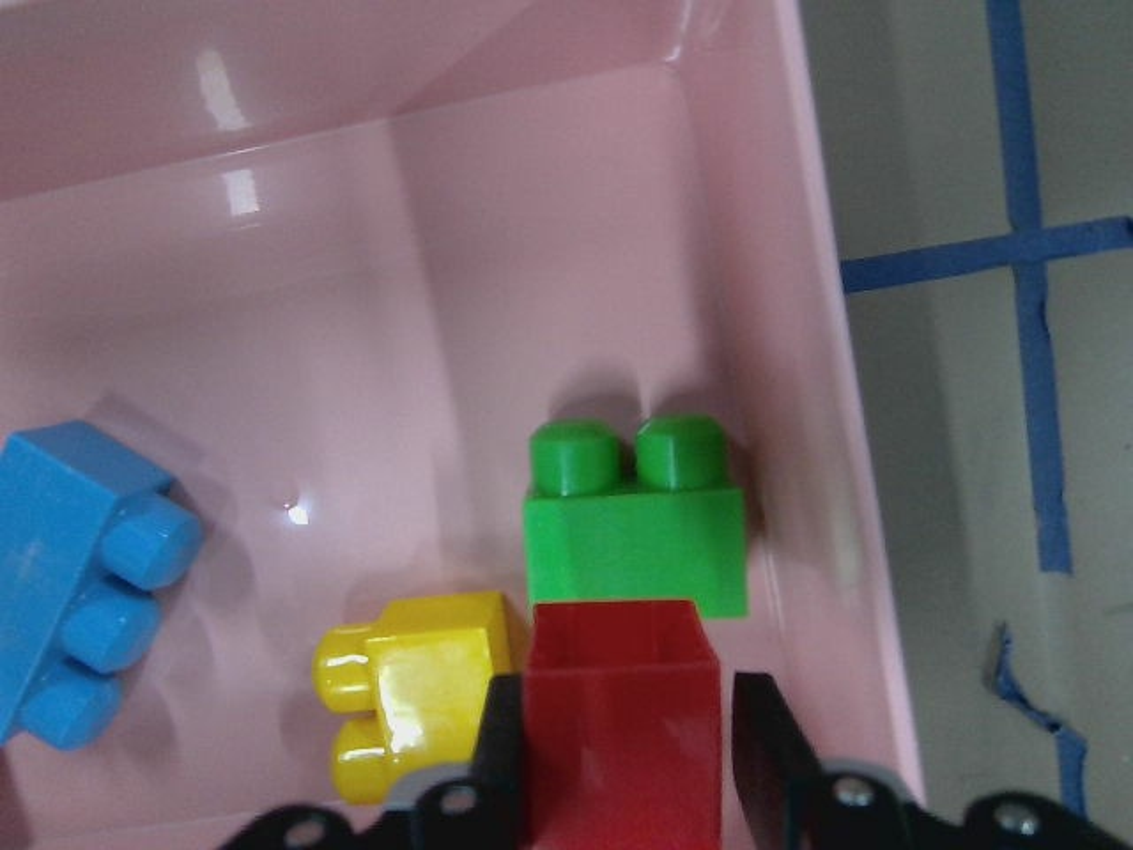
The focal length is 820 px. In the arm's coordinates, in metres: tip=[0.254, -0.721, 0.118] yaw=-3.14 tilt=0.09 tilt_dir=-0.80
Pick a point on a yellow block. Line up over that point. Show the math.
Yellow block: pixel (415, 668)
Going straight down, the gripper lands at: (630, 721)
Gap right in the image ≈ -0.064 m
Gap up in the image ≈ -0.018 m (measured in the arm's xy plane; from this camera angle, the point appears above the landing spot)
Image right, in the arm's axes = (cos(yaw), sin(yaw)) = (cos(-3.14), sin(-3.14)) = (-1.000, -0.002)
Image up, in the arm's axes = (-sin(yaw), cos(yaw)) = (0.002, -1.000)
Move = gap right * image right + gap up * image up = -0.064 * (-1.000, -0.002) + (-0.018) * (0.002, -1.000) = (0.064, 0.018) m
Target = tip + move = (0.254, -0.721) + (0.064, 0.018) = (0.318, -0.703) m
Length of the move = sqrt(0.064^2 + 0.018^2) = 0.066 m
Lined up already (within 0.02 m)? 0.066 >= 0.02, so no
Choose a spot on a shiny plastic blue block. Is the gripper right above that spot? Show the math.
Shiny plastic blue block: pixel (92, 532)
Going straight down, the gripper lands at: (630, 721)
Gap right in the image ≈ -0.159 m
Gap up in the image ≈ 0.025 m
Image right, in the arm's axes = (cos(yaw), sin(yaw)) = (cos(-3.14), sin(-3.14)) = (-1.000, -0.002)
Image up, in the arm's axes = (-sin(yaw), cos(yaw)) = (0.002, -1.000)
Move = gap right * image right + gap up * image up = -0.159 * (-1.000, -0.002) + 0.025 * (0.002, -1.000) = (0.159, -0.025) m
Target = tip + move = (0.254, -0.721) + (0.159, -0.025) = (0.413, -0.746) m
Length of the move = sqrt(0.159^2 + (-0.025)^2) = 0.161 m
Lined up (within 0.02 m)? 0.161 >= 0.02, so no
